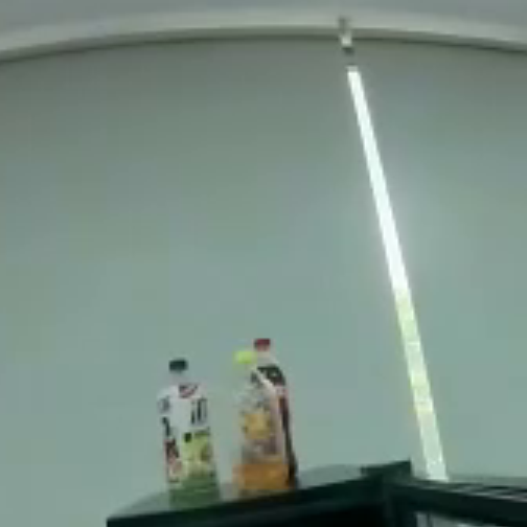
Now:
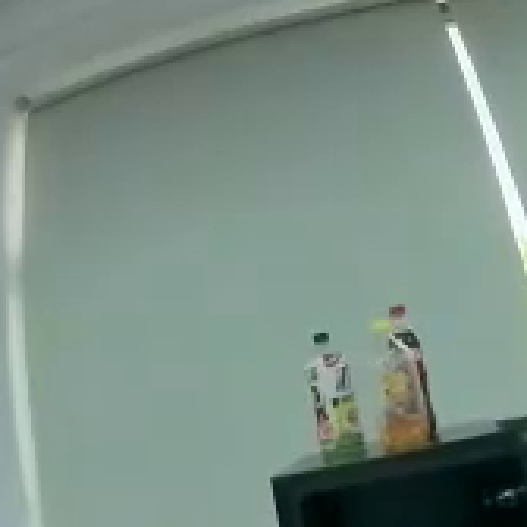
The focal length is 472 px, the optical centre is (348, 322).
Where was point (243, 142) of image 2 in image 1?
[123, 150]
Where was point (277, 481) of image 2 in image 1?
[115, 523]
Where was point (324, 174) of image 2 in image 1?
[203, 195]
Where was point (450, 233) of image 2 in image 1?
[325, 271]
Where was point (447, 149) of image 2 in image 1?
[331, 186]
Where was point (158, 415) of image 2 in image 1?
out of view
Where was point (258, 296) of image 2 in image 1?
[117, 316]
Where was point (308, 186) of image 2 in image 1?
[185, 206]
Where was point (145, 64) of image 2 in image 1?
[36, 53]
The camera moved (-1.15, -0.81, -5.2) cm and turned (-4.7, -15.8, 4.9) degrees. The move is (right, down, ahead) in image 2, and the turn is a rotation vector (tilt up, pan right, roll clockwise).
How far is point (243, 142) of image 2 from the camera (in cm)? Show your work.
Same point in image 1: (123, 150)
Lens distortion: too large to triangulate
Depth by eye ≈ 157.1 cm
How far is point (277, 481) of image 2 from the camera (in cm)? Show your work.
Same point in image 1: (115, 523)
Lens distortion: too large to triangulate
Depth by eye ≈ 64.0 cm
